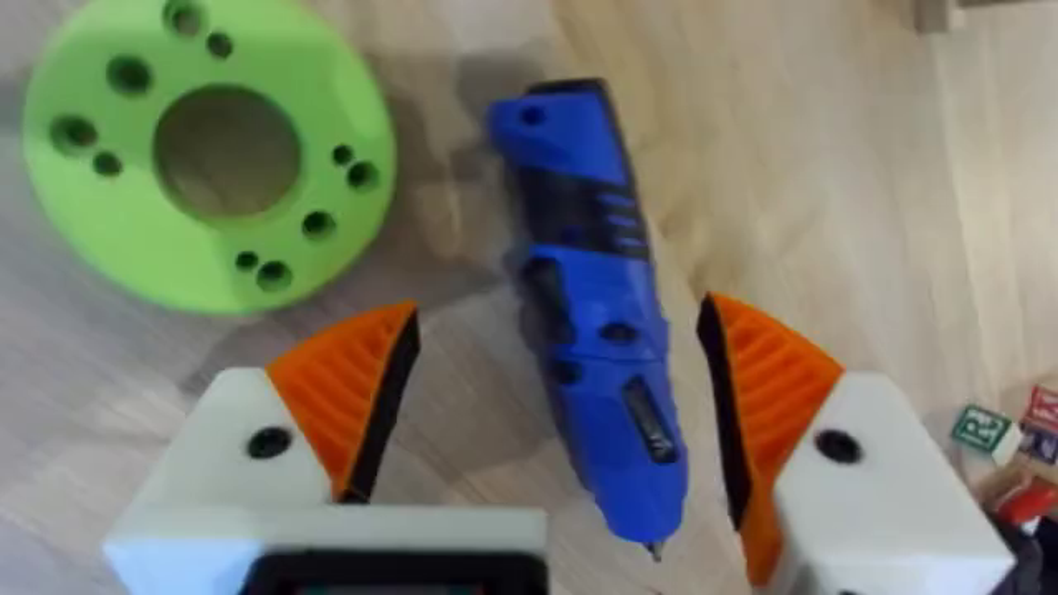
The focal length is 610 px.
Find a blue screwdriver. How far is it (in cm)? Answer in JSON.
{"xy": [586, 275], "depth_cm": 20.5}
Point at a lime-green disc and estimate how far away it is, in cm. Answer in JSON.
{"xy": [141, 52], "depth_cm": 14.4}
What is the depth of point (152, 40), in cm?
14.4
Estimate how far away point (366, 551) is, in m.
0.09
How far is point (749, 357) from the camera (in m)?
0.15
